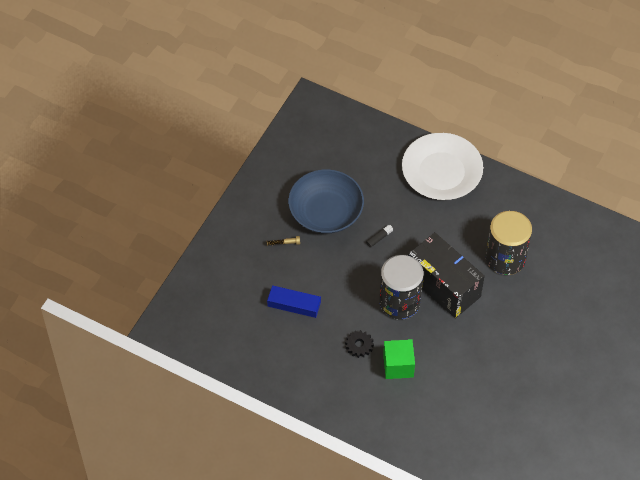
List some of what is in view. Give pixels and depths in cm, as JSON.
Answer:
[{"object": "box", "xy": [448, 275], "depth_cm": 302.2}, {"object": "can", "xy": [401, 287], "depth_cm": 297.0}]

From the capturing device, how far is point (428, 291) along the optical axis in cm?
308.1

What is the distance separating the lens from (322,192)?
3201mm

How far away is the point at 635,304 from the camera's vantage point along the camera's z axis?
10.107 feet

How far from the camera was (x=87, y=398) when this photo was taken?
2869mm

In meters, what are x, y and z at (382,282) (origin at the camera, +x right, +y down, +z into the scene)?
(0.110, 0.075, 2.993)

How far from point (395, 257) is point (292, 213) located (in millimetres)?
243

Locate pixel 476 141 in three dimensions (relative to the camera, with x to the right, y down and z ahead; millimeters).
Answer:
(401, -253, 4378)

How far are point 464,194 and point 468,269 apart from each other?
0.20m

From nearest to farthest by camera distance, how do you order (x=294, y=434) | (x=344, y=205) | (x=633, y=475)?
(x=294, y=434) → (x=633, y=475) → (x=344, y=205)

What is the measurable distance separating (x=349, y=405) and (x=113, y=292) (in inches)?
51.22

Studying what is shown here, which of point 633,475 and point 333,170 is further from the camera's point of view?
point 333,170

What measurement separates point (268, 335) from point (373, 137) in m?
0.47

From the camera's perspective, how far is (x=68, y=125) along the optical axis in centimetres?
440.0

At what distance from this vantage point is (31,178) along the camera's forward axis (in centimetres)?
431.3

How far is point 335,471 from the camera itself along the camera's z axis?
2588 mm

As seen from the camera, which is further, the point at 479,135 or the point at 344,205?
the point at 479,135

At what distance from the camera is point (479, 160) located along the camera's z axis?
10.568ft
